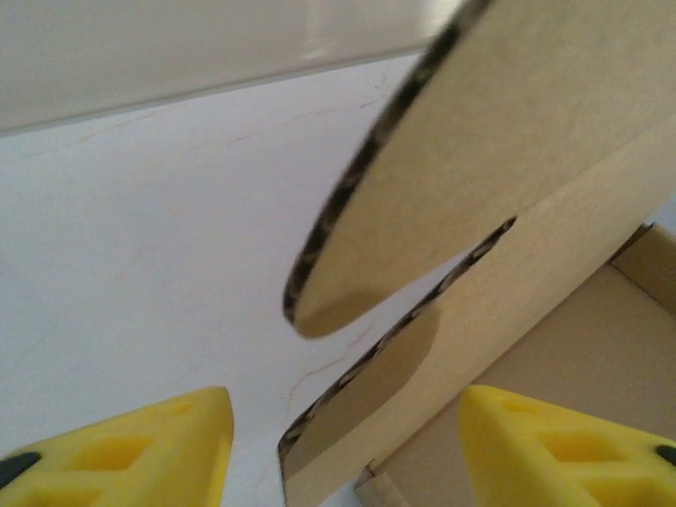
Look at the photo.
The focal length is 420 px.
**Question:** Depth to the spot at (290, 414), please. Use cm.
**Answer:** 24.3 centimeters

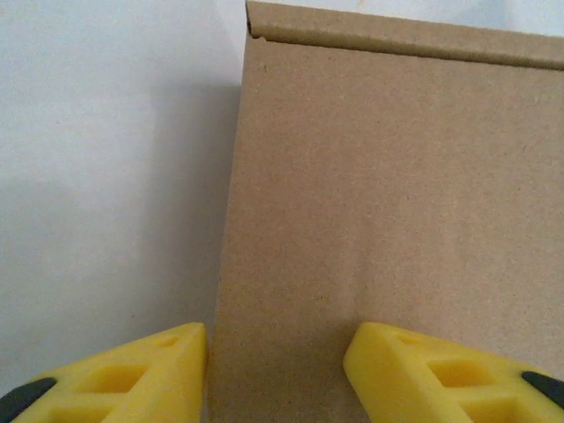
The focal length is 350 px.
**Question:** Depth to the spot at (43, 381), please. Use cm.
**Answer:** 6.3 centimeters

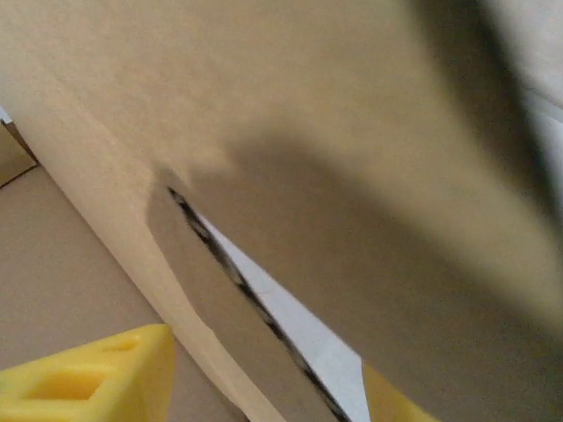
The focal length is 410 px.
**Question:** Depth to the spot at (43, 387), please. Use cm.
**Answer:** 6.6 centimeters

